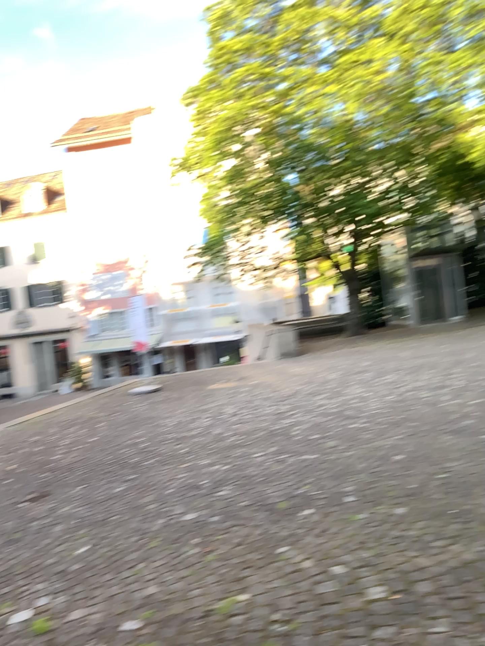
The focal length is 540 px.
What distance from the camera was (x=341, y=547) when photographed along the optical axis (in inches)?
118

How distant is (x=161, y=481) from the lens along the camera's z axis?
15.9 ft

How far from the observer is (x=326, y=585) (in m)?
2.60

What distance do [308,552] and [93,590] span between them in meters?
1.20

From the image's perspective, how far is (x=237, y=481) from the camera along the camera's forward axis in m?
4.53

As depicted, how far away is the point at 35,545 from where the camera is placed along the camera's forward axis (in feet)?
12.5

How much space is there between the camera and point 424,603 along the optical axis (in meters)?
2.33

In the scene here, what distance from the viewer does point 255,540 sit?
10.8ft

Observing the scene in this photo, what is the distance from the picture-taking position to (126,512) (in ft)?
13.9

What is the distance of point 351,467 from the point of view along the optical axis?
171 inches

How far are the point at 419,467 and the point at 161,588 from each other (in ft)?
7.08

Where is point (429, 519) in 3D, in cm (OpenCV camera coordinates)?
(111, 120, 317)

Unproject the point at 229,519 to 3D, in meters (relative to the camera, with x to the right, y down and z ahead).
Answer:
(-0.08, 1.40, 3.68)

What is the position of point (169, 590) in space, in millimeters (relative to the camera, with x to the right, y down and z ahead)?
(-377, 1437, 2807)
